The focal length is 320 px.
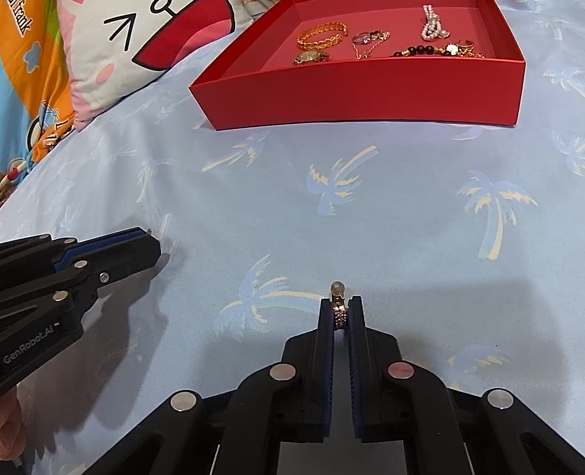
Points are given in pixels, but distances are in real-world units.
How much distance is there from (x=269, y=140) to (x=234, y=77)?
0.05 m

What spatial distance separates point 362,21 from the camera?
306 millimetres

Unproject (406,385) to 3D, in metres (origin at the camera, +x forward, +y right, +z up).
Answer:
(0.067, 0.026, -0.036)

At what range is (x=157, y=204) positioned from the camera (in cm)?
22.1

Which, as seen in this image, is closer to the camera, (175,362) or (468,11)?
(175,362)

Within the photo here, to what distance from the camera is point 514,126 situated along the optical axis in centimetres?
16.1

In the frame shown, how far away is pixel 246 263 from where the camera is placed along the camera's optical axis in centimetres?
16.2

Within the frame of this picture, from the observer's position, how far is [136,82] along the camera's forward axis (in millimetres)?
454

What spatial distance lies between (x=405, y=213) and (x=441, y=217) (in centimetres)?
1.8

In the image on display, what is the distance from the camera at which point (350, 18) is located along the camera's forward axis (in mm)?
322

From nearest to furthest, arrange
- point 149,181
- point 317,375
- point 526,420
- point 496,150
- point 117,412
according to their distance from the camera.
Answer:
point 526,420
point 317,375
point 117,412
point 496,150
point 149,181

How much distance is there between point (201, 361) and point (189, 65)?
457mm

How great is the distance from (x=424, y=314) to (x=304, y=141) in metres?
0.14

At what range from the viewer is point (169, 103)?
1.169 ft

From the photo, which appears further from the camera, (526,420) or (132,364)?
(132,364)

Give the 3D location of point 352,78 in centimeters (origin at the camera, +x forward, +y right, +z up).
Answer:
(17.9, 3.4, 9.9)

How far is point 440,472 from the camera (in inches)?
1.64

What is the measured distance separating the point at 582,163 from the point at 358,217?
144 millimetres

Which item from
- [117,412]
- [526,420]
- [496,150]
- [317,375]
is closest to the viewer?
[526,420]

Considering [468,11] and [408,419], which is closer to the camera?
[408,419]

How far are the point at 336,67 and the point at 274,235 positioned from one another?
0.357 ft

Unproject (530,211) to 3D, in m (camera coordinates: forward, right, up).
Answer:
(0.125, 0.116, 0.013)

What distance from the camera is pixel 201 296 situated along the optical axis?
157 millimetres
